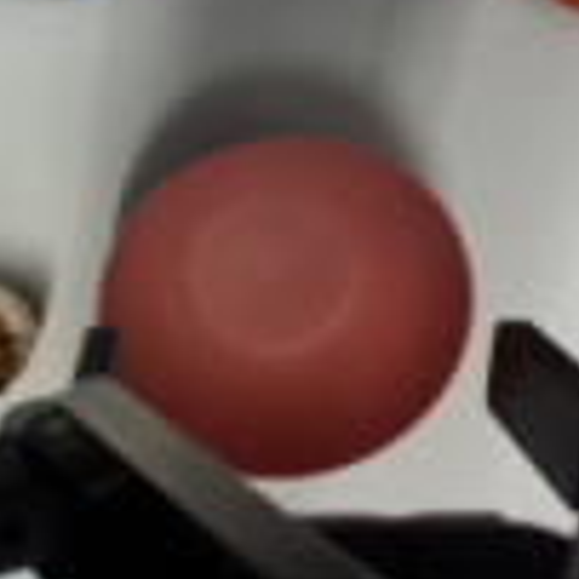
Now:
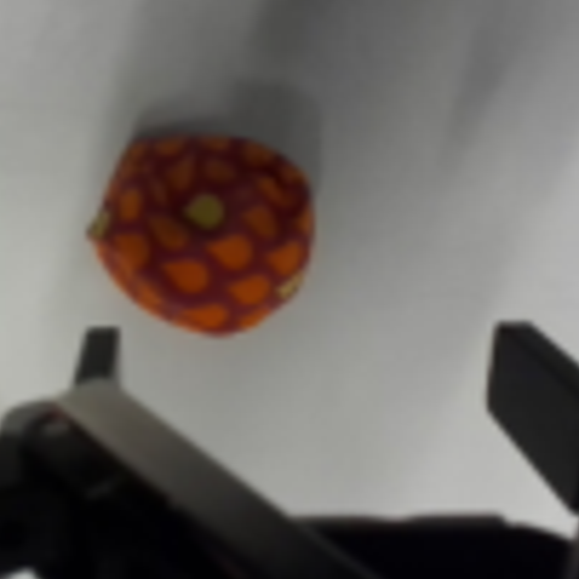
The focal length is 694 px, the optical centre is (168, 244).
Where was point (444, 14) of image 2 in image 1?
out of view
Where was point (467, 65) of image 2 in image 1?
out of view
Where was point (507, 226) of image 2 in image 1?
out of view
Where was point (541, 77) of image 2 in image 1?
out of view
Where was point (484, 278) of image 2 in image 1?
out of view
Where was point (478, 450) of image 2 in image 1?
out of view
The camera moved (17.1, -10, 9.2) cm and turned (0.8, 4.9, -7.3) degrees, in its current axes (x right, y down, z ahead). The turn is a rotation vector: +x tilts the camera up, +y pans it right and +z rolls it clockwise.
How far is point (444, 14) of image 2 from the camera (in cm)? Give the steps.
Same point in image 1: out of view, so can't triangulate
Depth by eye: about 22.8 cm
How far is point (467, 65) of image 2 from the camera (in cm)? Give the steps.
Same point in image 1: out of view, so can't triangulate
Depth by eye: about 23.3 cm
